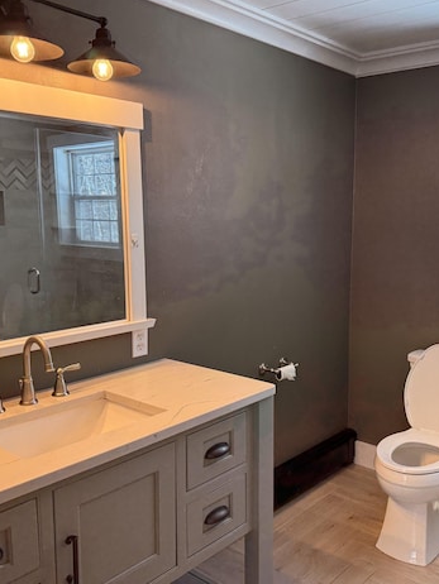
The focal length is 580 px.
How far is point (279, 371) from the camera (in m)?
2.76
